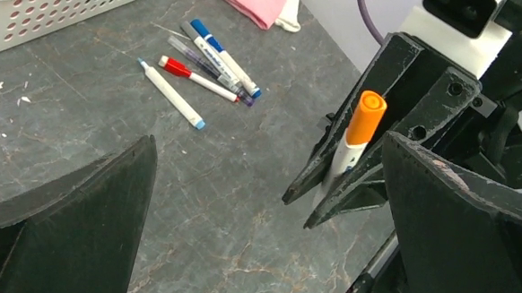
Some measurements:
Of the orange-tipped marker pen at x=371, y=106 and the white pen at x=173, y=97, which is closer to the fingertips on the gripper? orange-tipped marker pen
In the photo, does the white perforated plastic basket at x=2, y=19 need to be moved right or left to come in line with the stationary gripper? right
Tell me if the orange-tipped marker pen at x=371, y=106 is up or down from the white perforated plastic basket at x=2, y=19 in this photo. down
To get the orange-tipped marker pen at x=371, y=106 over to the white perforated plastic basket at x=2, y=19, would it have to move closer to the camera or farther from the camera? farther
